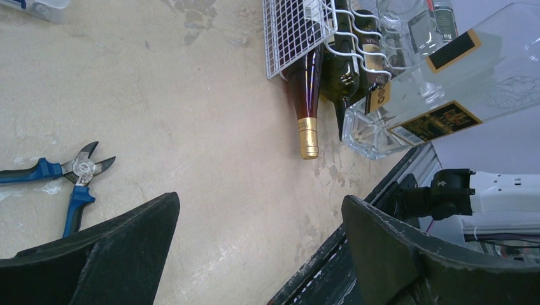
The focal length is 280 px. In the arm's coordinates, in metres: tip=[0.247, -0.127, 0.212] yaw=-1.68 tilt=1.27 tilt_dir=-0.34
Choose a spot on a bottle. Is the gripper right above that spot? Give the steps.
Bottle: pixel (340, 76)
Where the gripper would land: (156, 225)
Offset right in the image: about 0.253 m
Offset up in the image: about 0.264 m
Image right, in the arm's axes = (cos(yaw), sin(yaw)) = (cos(-1.68), sin(-1.68)) = (-0.109, -0.994)
Image up, in the arm's axes = (-sin(yaw), cos(yaw)) = (0.994, -0.109)
Move = offset right * image right + offset up * image up = 0.253 * (-0.109, -0.994) + 0.264 * (0.994, -0.109) = (0.235, -0.280) m
Target = tip + move = (0.247, -0.127) + (0.235, -0.280) = (0.482, -0.407) m
Distance to move = sqrt(0.235^2 + (-0.280)^2) = 0.366 m
Lined up (within 0.02 m)? 0.366 >= 0.02, so no
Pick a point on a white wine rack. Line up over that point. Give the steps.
White wine rack: pixel (284, 12)
Where the gripper would land: (156, 225)
Offset right in the image: about 0.138 m
Offset up in the image: about 0.347 m
Image right, in the arm's axes = (cos(yaw), sin(yaw)) = (cos(-1.68), sin(-1.68)) = (-0.109, -0.994)
Image up, in the arm's axes = (-sin(yaw), cos(yaw)) = (0.994, -0.109)
Move = offset right * image right + offset up * image up = 0.138 * (-0.109, -0.994) + 0.347 * (0.994, -0.109) = (0.330, -0.175) m
Target = tip + move = (0.247, -0.127) + (0.330, -0.175) = (0.577, -0.302) m
Distance to move = sqrt(0.330^2 + (-0.175)^2) = 0.374 m
Lined up before moving (within 0.02 m)? 0.374 >= 0.02, so no
